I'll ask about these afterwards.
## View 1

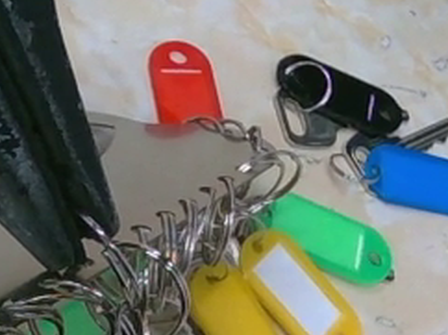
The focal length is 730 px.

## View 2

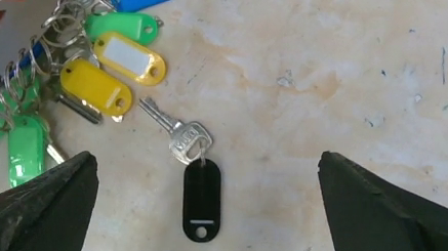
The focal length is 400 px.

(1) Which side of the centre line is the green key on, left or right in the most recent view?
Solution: Left
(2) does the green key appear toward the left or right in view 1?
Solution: Right
